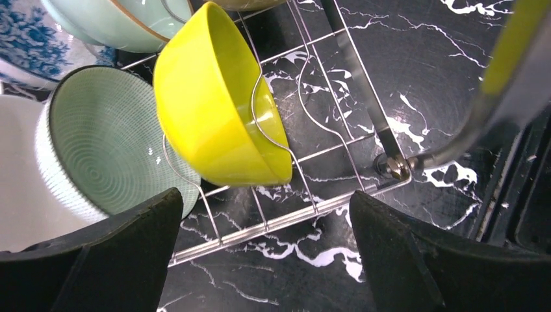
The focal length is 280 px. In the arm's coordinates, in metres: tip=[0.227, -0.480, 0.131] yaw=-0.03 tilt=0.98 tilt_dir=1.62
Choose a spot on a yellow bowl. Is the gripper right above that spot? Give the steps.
Yellow bowl: at (207, 71)
Where the gripper would land: (280, 189)
Offset right in the image ≈ -0.023 m
Offset up in the image ≈ 0.054 m
Image right, in the arm's axes = (cos(yaw), sin(yaw)) = (cos(-0.03), sin(-0.03)) = (1.000, -0.030)
Image up, in the arm's axes = (-sin(yaw), cos(yaw)) = (0.030, 1.000)
Move = offset right * image right + offset up * image up = -0.023 * (1.000, -0.030) + 0.054 * (0.030, 1.000) = (-0.021, 0.055) m
Goal = tip + move = (0.227, -0.480) + (-0.021, 0.055) = (0.206, -0.425) m
Length of the move = sqrt((-0.021)^2 + 0.055^2) = 0.059 m
Lined up (within 0.02 m)? 0.059 >= 0.02, so no
